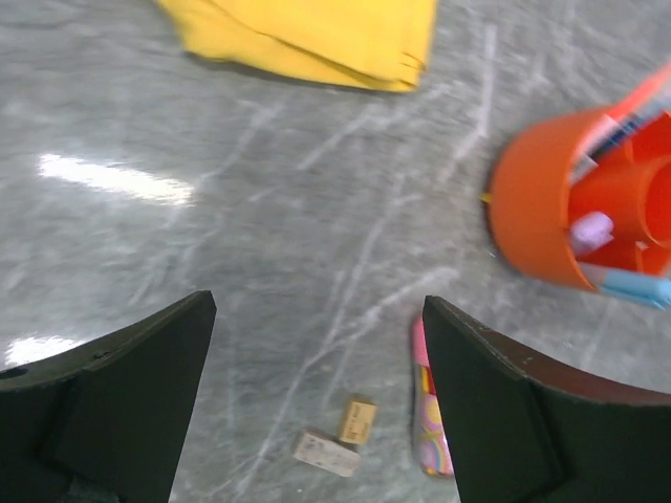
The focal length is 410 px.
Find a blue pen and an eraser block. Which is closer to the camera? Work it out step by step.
Blue pen: pixel (642, 288), depth ≈ 26.3 cm
Eraser block: pixel (316, 450), depth ≈ 31.2 cm
Comparison: 26.3 < 31.2
Closer to the camera: blue pen
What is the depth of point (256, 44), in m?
0.272
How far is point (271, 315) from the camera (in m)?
0.305
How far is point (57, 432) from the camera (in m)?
0.067
